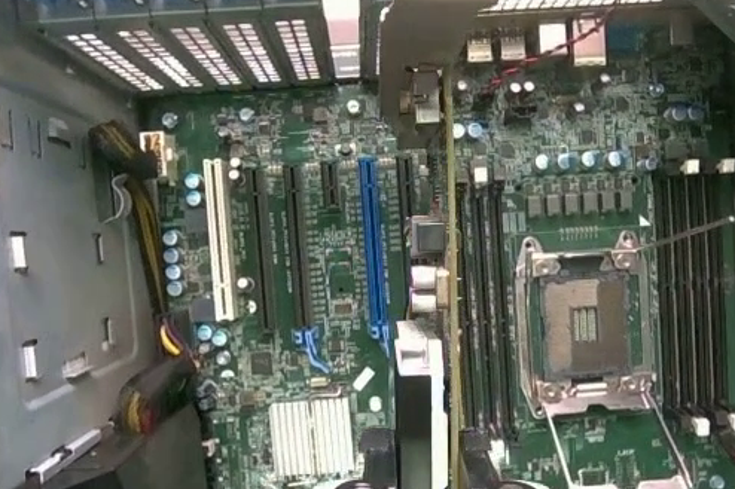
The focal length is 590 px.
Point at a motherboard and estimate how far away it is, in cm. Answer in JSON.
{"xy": [591, 159], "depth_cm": 31.9}
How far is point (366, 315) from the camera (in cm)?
32.5
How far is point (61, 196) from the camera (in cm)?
23.3
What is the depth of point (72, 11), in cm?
20.7
